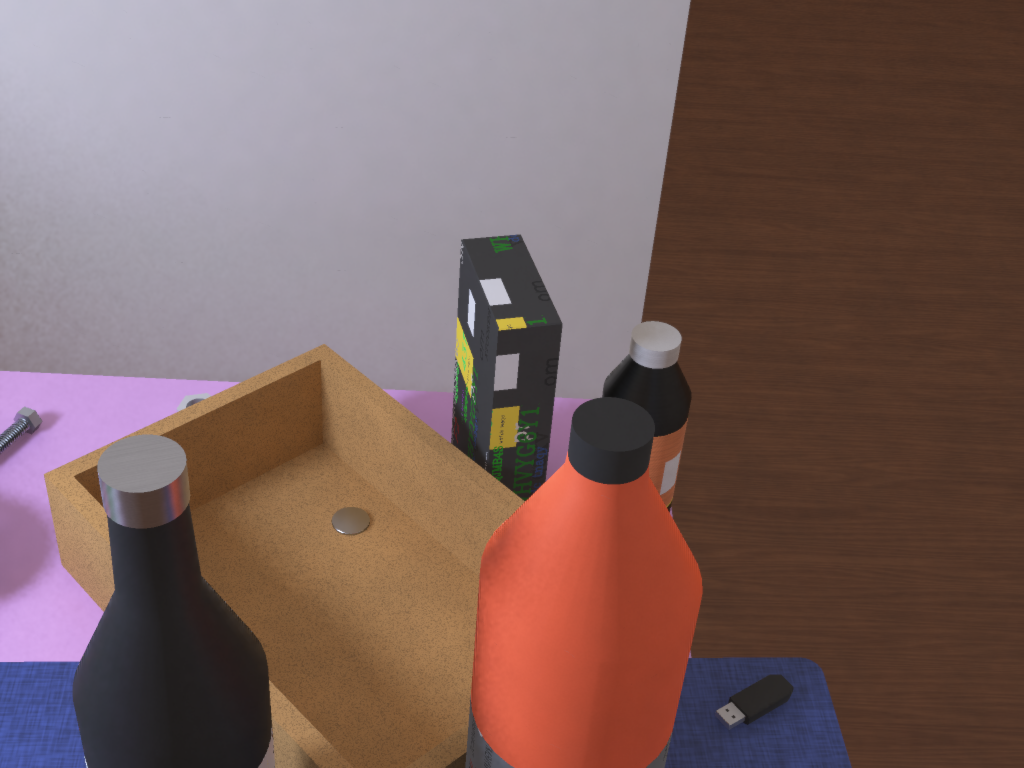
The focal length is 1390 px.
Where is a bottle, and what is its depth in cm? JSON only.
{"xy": [585, 611], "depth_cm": 51.0}
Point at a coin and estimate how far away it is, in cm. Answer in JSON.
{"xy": [350, 521], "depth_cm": 88.2}
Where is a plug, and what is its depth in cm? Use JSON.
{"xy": [755, 701], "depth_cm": 78.7}
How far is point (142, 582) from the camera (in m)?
0.497
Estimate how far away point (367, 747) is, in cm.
75.2
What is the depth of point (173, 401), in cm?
97.0
